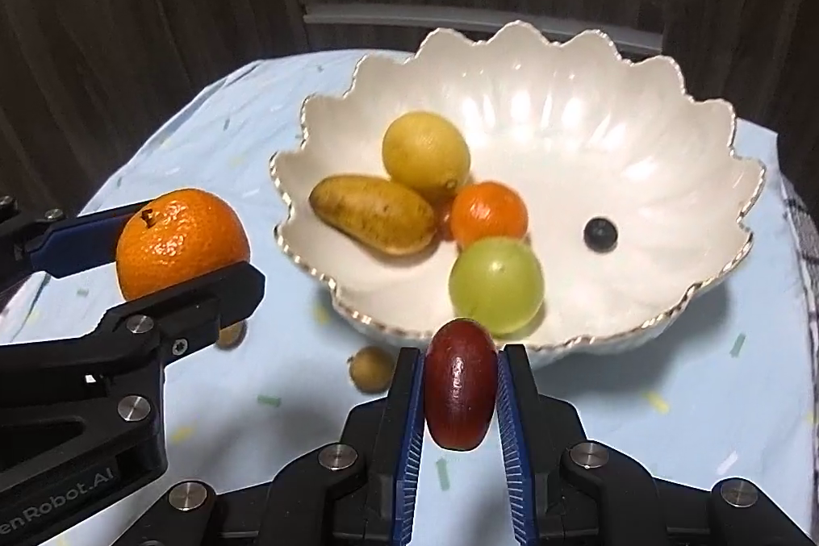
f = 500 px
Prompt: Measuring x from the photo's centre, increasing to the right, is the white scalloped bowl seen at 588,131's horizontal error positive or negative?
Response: positive

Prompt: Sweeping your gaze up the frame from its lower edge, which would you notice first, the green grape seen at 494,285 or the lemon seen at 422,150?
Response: the green grape

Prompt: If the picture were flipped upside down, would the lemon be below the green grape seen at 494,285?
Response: yes

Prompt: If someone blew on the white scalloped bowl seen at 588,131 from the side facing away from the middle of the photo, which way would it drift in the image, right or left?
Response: left

